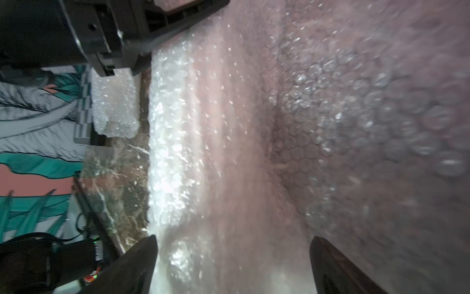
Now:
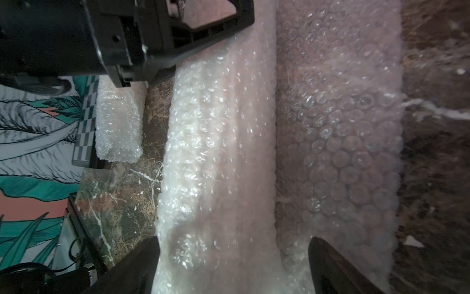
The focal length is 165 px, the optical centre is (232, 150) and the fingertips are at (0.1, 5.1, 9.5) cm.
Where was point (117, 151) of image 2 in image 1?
[115, 126]
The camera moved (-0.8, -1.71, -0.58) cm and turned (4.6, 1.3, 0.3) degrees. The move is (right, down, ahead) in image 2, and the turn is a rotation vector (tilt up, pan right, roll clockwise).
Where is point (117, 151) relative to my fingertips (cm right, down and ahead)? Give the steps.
In image 1: (115, 126)
Lens distortion: small, but non-square pixels can throw off triangulation
Estimated depth ≈ 26.8 cm
Right of the camera = (x − centre x) × depth / focal length = (117 − 232) × 26.8 / 165 = -18.7 cm
Down from the camera = (y − centre y) × depth / focal length = (151 − 150) × 26.8 / 165 = 0.2 cm
From the fingertips = (right, down, depth) − fingertips = (-18.7, 0.2, 26.8) − (0.1, 5.1, 9.5) = (-18.8, -4.9, 17.3) cm
Would closing now pinch that exact spot? no
